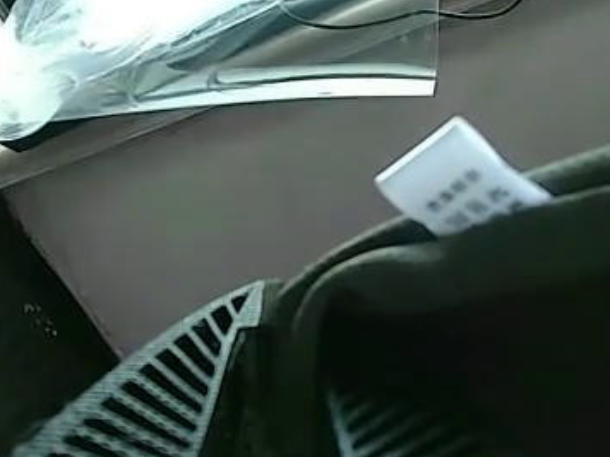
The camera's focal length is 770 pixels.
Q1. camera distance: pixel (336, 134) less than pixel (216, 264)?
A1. yes

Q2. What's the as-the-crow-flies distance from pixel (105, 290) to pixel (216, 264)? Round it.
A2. 17 centimeters

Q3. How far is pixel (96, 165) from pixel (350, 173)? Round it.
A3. 31 centimeters

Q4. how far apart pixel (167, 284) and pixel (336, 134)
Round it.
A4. 34 centimeters

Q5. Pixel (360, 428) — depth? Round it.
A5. 10 centimeters

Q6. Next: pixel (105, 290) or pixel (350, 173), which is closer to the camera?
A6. pixel (350, 173)

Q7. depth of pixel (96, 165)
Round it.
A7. 94 centimeters

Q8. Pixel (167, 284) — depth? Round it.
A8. 104 centimeters

